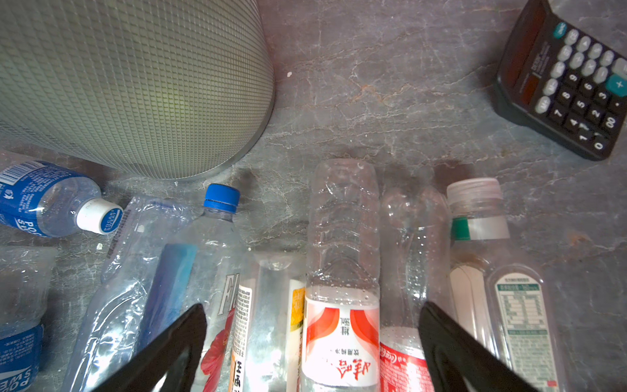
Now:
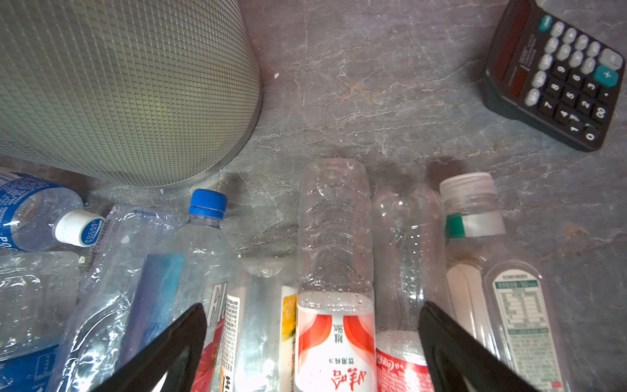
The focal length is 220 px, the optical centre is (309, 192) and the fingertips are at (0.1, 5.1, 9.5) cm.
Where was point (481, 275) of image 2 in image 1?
[484, 277]
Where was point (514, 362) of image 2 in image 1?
[512, 361]
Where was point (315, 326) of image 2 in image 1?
[323, 318]
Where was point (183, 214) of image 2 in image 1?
[197, 206]
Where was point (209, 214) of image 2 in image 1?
[223, 207]
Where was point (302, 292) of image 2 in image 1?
[311, 285]
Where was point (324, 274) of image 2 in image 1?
[333, 269]
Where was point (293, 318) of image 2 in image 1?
[301, 310]
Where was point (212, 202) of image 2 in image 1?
[226, 196]
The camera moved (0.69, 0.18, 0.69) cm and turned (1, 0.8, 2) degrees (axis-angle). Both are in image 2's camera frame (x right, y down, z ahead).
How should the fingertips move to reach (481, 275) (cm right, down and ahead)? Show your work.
Same point in image 1: (484, 277)
Lens distortion: small
Without the rotation = (484, 277) rotated by (-1, -0.8, -2) degrees = (483, 274)
Shift in x = 483 − 481 = 2 px, too small to triangulate
Estimated depth ≈ 16.3 cm
Right of the camera ≈ 12.8 cm
Down from the camera ≈ 5.7 cm
Offset = (right, down, depth) − fingertips = (12.8, 5.7, 16.3) − (0.1, 5.1, 9.5) = (12.7, 0.6, 6.8) cm
Between the fingers? no
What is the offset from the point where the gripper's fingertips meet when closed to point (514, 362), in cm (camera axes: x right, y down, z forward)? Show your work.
Same point in image 1: (512, 361)
Lens distortion: small
Without the rotation = (512, 361) rotated by (-1, -0.8, -2) degrees = (515, 358)
Shift in y = 358 − 362 = -4 px, too small to triangulate
Estimated depth ≈ 14.4 cm
Right of the camera ≈ 13.5 cm
Down from the camera ≈ 10.4 cm
Offset = (right, down, depth) − fingertips = (13.5, 10.4, 14.4) − (0.1, 5.1, 9.5) = (13.4, 5.3, 4.9) cm
Between the fingers? no
